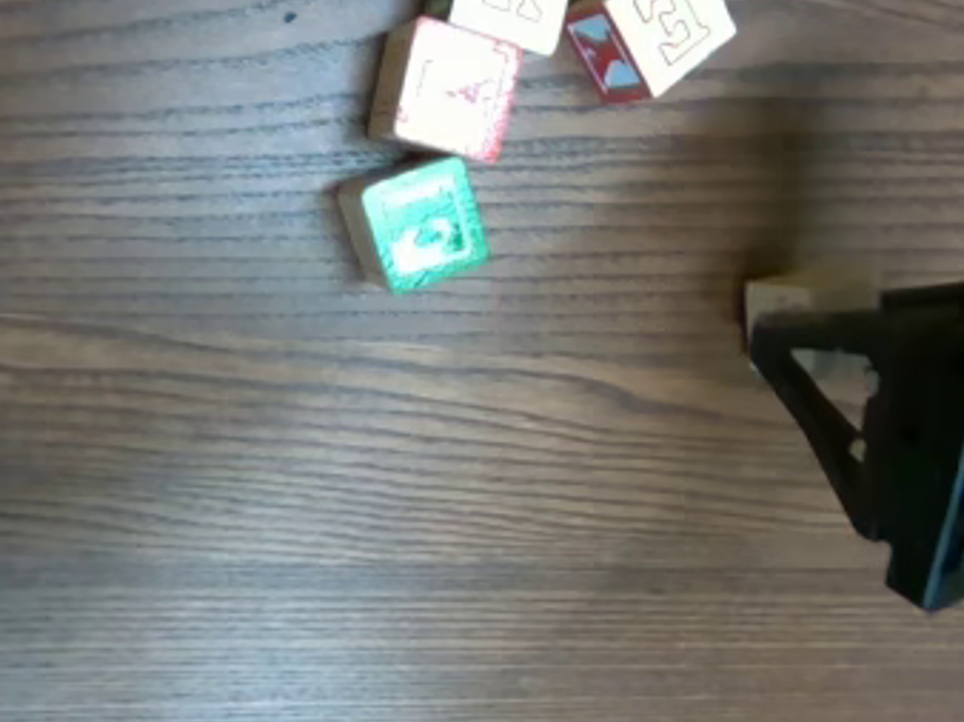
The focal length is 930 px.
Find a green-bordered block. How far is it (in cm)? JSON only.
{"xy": [406, 209], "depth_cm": 24.4}
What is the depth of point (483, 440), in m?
0.305
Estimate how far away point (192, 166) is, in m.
0.254
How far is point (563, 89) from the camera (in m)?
0.276
